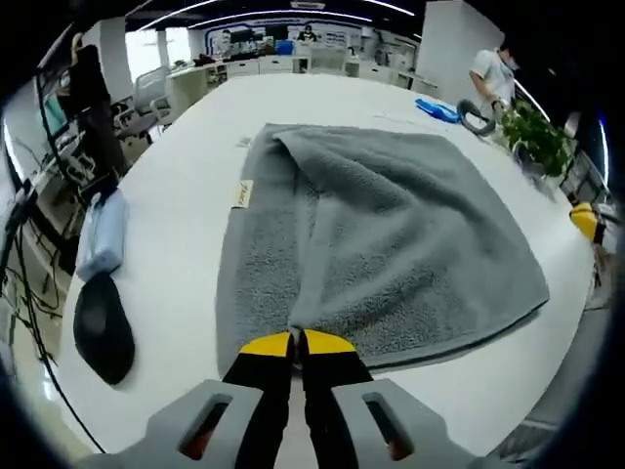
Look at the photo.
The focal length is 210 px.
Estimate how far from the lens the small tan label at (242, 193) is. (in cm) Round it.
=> 21
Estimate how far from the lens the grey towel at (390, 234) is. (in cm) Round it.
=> 17
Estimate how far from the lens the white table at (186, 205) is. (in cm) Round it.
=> 20
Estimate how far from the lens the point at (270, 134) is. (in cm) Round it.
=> 28
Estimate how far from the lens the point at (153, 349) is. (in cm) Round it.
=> 11
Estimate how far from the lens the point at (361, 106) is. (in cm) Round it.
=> 43
